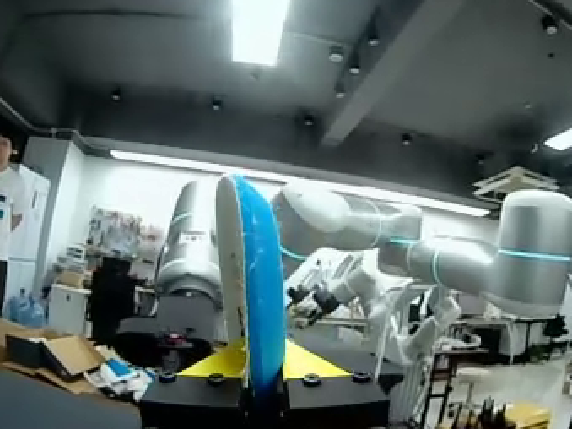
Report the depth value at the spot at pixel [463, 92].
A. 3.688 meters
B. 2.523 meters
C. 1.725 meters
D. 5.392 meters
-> A
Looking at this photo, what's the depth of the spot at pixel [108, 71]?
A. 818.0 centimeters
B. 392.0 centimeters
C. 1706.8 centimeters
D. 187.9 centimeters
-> B
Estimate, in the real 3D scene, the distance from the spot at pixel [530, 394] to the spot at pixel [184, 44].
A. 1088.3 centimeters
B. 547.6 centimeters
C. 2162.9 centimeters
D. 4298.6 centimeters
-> B
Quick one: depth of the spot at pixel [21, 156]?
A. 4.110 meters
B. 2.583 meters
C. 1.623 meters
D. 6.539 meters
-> A
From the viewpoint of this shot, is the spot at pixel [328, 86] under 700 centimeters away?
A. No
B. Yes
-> B
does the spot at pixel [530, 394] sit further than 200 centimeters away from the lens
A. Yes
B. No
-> A
